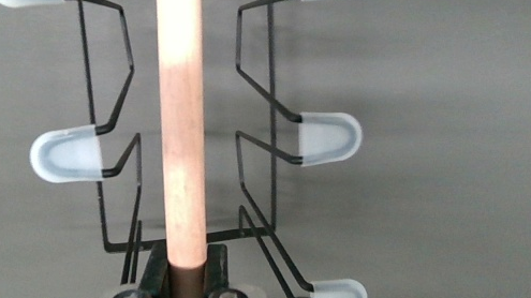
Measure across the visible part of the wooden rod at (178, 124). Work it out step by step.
Real size ≈ 1.4 cm
Edge pixels: (161, 125), (203, 124)
Apparent size = sqrt((203 - 161)^2 + (125 - 124)^2) = 42 px
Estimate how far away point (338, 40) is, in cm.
35.3
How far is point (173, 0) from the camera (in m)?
0.122
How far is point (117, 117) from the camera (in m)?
0.355
